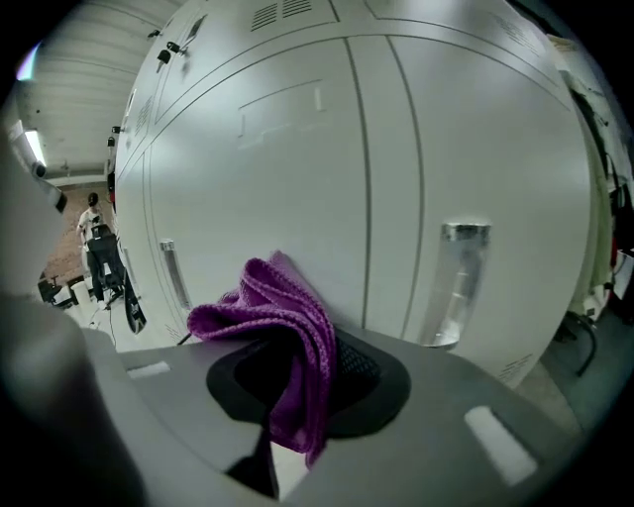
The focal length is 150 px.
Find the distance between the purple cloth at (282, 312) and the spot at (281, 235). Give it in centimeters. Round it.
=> ~5 centimeters
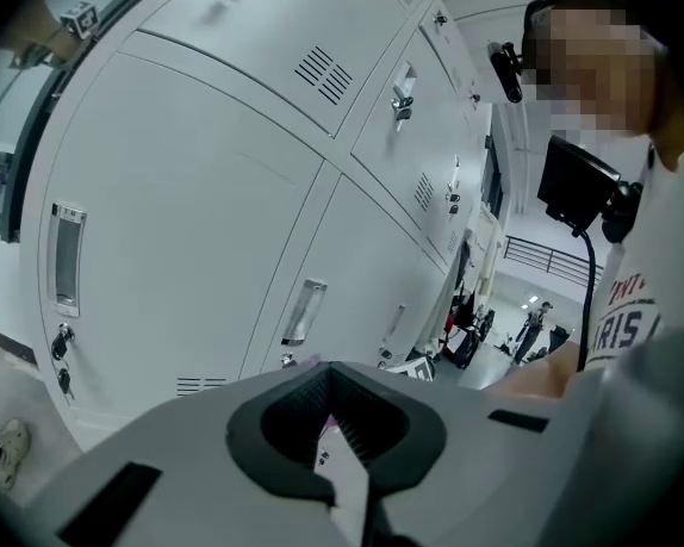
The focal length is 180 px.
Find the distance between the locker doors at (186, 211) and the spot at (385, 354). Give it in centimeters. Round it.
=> ~50 centimeters
